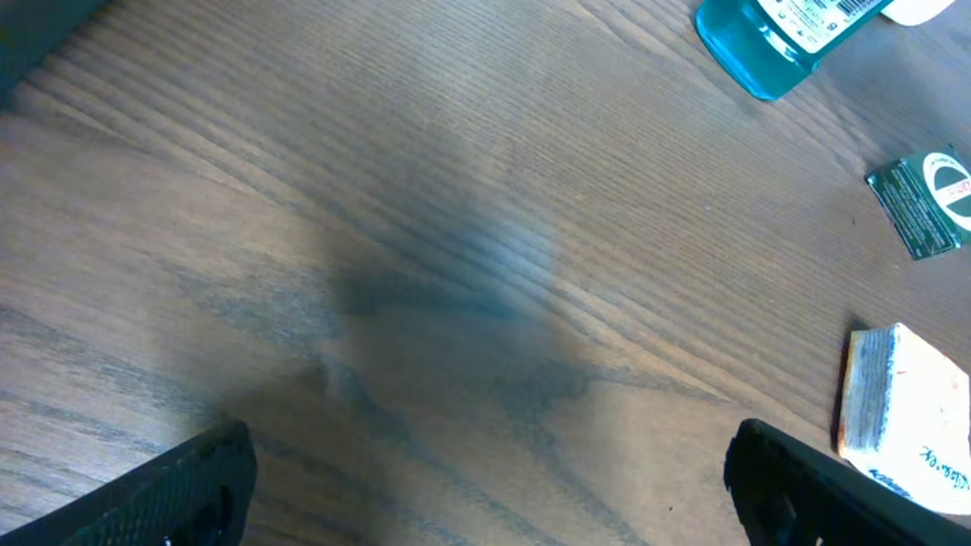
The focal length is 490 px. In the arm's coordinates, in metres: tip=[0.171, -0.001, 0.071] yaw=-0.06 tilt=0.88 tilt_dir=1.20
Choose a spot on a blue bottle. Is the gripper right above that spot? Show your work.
Blue bottle: at (769, 38)
Where the gripper would land: (399, 454)
Error right in the picture ~ 0.190 m
Error up in the picture ~ 0.227 m
Picture right, in the arm's axes = (cos(yaw), sin(yaw)) = (cos(-0.06), sin(-0.06)) = (0.998, -0.060)
Picture up, in the arm's axes = (-sin(yaw), cos(yaw)) = (0.060, 0.998)
Move = error right * picture right + error up * picture up = 0.190 * (0.998, -0.060) + 0.227 * (0.060, 0.998) = (0.203, 0.215) m
Goal = tip + move = (0.171, -0.001) + (0.203, 0.215) = (0.374, 0.214) m
Length of the move = sqrt(0.203**2 + 0.215**2) = 0.296 m
Lined up (within 0.02 m)? 0.296 >= 0.02, so no
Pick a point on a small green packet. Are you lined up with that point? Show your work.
Small green packet: at (921, 184)
Where the gripper would land: (399, 454)
Error right in the picture ~ 0.306 m
Error up in the picture ~ 0.162 m
Picture right, in the arm's axes = (cos(yaw), sin(yaw)) = (cos(-0.06), sin(-0.06)) = (0.998, -0.060)
Picture up, in the arm's axes = (-sin(yaw), cos(yaw)) = (0.060, 0.998)
Move = error right * picture right + error up * picture up = 0.306 * (0.998, -0.060) + 0.162 * (0.060, 0.998) = (0.315, 0.143) m
Goal = tip + move = (0.171, -0.001) + (0.315, 0.143) = (0.486, 0.142) m
Length of the move = sqrt(0.315**2 + 0.143**2) = 0.346 m
Lined up (within 0.02 m)? 0.346 >= 0.02, so no
